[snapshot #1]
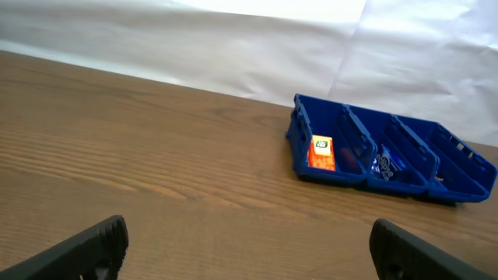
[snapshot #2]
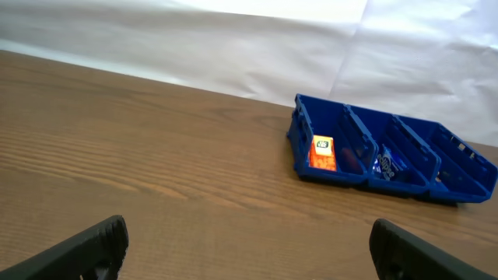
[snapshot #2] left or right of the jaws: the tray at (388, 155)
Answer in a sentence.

Horizontally, the tray at (388, 155) is offset from the gripper to the right.

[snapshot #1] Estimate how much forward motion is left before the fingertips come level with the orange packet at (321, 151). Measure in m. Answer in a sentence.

The gripper's remaining advance to be level with the orange packet at (321, 151) is 0.277 metres.

